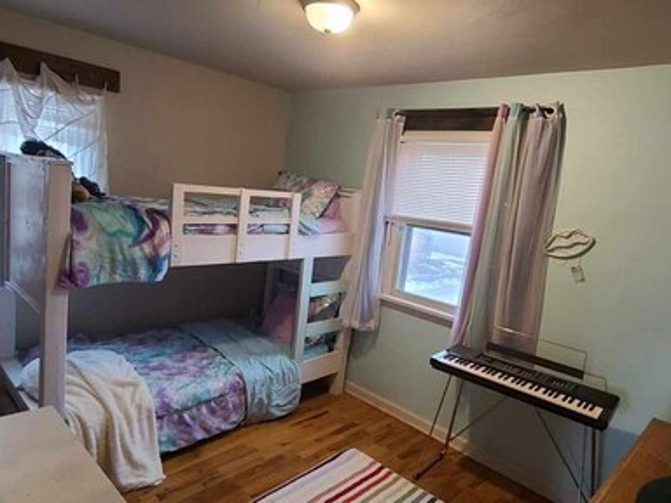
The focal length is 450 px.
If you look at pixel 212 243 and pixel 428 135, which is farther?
pixel 428 135

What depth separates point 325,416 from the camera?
289 cm

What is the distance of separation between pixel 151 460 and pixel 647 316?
2.35m

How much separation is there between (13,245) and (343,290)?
183cm

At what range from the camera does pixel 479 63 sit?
2.19 meters

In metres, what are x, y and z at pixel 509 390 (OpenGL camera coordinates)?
(0.78, -0.62, -2.01)

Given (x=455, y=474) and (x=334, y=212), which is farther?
(x=334, y=212)

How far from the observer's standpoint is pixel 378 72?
8.47 feet

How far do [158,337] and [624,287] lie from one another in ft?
8.51

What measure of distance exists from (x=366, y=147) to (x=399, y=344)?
1.32 m

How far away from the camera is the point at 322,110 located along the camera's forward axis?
3265 mm

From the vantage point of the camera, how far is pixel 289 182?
3239 mm

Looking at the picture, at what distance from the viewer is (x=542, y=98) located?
2.25 m

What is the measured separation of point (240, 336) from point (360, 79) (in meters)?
1.83

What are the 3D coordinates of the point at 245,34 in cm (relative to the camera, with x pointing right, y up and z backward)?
(-42, 104, -217)

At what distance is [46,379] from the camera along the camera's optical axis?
1.87m

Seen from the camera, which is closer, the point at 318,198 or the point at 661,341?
the point at 661,341

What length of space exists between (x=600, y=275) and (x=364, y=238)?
1347mm

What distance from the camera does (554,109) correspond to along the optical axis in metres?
2.19

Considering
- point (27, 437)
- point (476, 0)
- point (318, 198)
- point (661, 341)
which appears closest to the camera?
point (27, 437)

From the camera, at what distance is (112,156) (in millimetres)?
2683

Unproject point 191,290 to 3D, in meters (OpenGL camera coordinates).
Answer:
(-1.00, -0.27, -3.20)

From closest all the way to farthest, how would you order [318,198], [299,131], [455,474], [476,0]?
[476,0] < [455,474] < [318,198] < [299,131]
